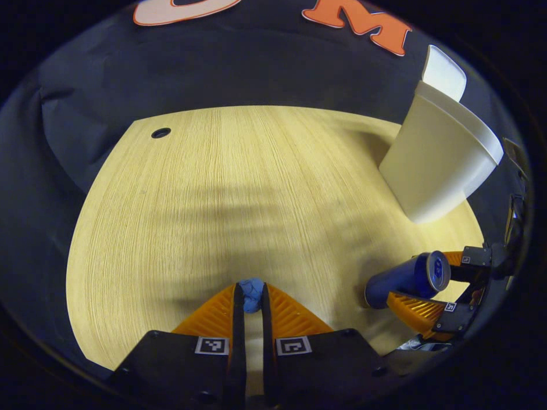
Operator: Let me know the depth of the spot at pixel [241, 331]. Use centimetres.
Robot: About 7.0 cm from the camera.
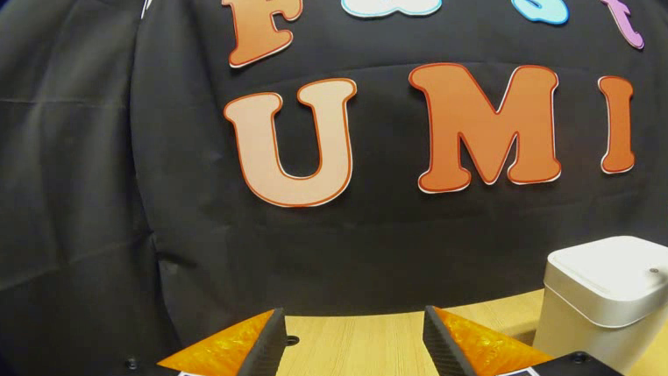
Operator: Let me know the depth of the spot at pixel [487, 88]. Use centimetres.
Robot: About 51.9 cm from the camera.
